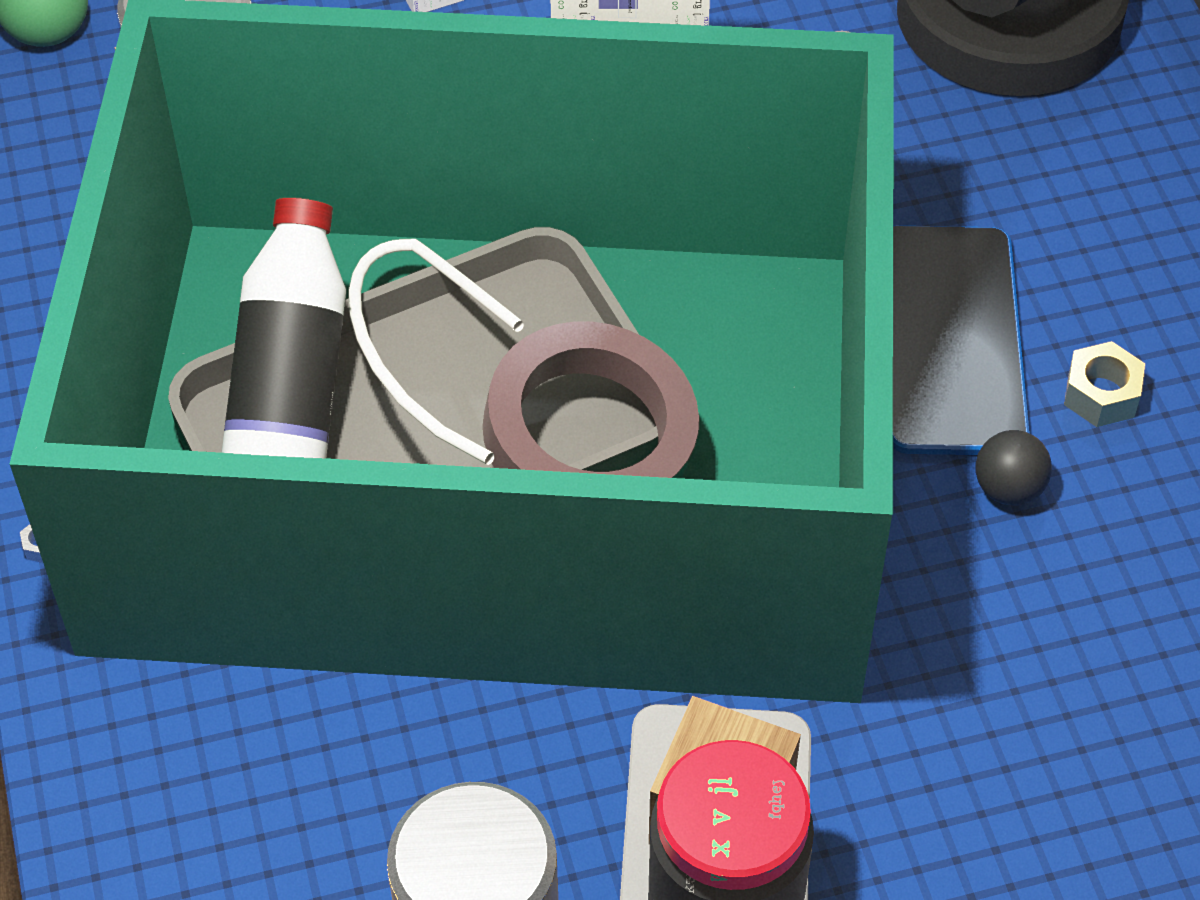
* **Euclidean the phone near <955, 340>–the bottle near <287, 339>:** 1.2 feet.
* **the phone near <955, 340> depth estimate:** 4.5 feet.
* **farther item, pixel <745, 758> vs pixel <60, 169>:** Pixel <60, 169>.
* **pixel <917, 483> vs pixel <357, 479> closest:** Pixel <357, 479>.
* **the bottle near <287, 339> observed depth:** 4.2 feet.
* **depth at pixel <190, 211>:** 4.6 feet.
